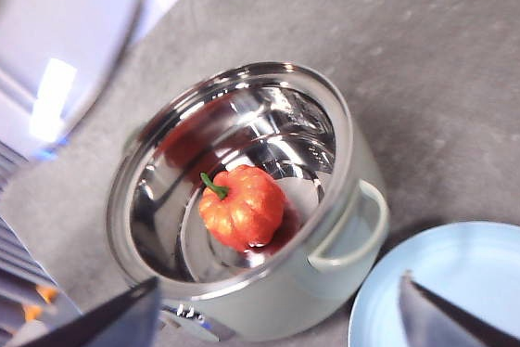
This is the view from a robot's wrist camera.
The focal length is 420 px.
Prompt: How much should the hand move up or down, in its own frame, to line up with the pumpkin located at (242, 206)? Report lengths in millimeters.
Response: Move the gripper 60 mm down.

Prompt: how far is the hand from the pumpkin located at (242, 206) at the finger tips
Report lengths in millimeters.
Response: Distance is 236 mm.

